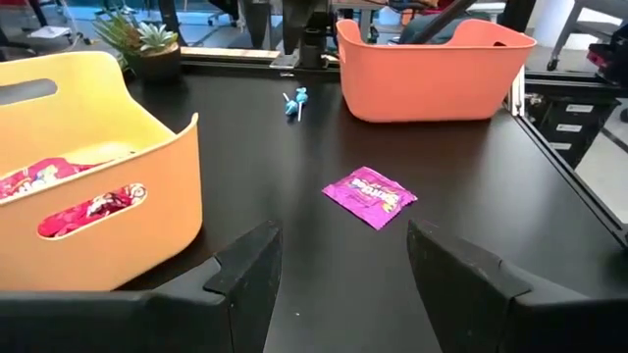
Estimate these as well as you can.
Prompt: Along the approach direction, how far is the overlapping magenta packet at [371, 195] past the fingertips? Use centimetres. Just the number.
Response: 23.2

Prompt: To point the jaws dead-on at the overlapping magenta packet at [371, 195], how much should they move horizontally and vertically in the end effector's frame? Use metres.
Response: right by 0.050 / down by 0.083

